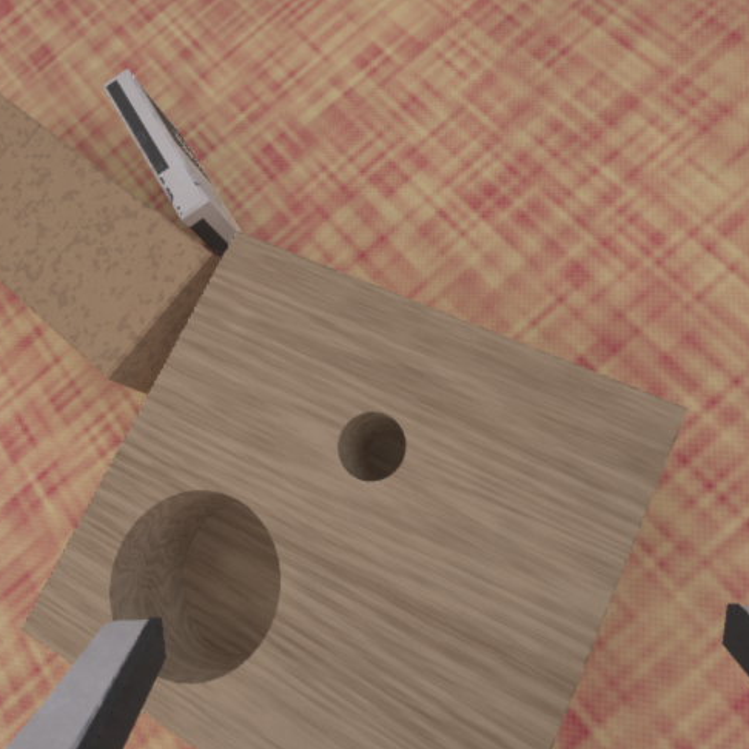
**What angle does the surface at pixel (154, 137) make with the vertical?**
89°

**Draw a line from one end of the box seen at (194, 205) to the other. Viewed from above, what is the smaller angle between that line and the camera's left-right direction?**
58°

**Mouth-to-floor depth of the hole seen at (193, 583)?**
31 mm

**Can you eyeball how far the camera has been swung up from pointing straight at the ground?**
18°

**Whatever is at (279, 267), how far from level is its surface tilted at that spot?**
0°

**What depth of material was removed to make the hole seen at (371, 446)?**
28 mm

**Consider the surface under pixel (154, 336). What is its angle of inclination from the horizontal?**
89°

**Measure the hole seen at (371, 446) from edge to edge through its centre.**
14 mm

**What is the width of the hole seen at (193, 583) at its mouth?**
38 mm

